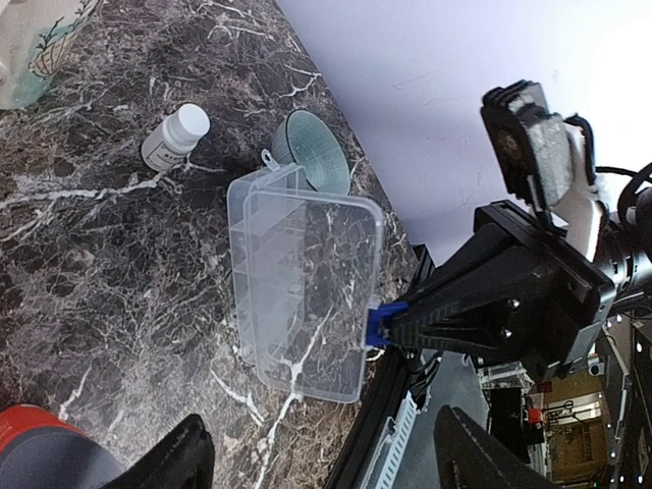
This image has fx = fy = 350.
If a spotlight crossed the photo starting at the right edge, would it light the cream mug at (x=44, y=40) before or after lighting the centre? after
Which side edge, right or left, could the white-capped bottle at (x=177, y=134) reach with the shorter sideways trip? left
If the cream mug at (x=44, y=40) and the white-capped bottle at (x=177, y=134) were towed in a line straight toward the camera, would the cream mug at (x=44, y=40) be in front? yes
Is the x-value of the cream mug at (x=44, y=40) larger than that of the white-capped bottle at (x=177, y=134) in the image? no
In top-left-origin pixel coordinates, is the y of the cream mug at (x=44, y=40) minus the y of the white-capped bottle at (x=177, y=134) positive or negative? negative
Someone says the white-capped bottle at (x=177, y=134) is farther from the camera than the cream mug at (x=44, y=40). Are they right? yes
